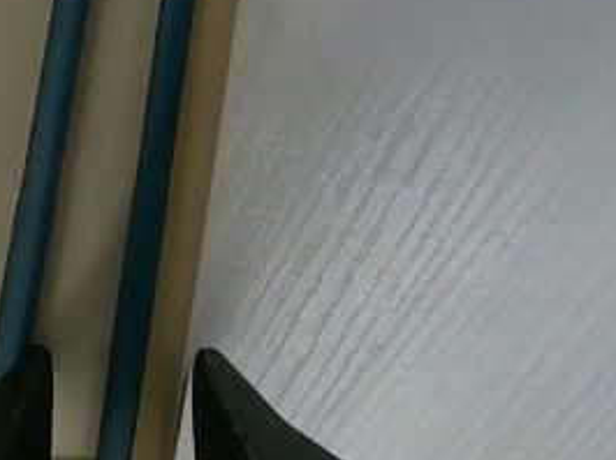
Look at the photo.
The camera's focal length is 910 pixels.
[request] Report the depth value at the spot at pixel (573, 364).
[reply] roughly 16.8 cm
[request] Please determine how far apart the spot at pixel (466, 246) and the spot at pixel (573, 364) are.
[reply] roughly 3.1 cm
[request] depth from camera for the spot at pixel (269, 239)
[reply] roughly 14.9 cm
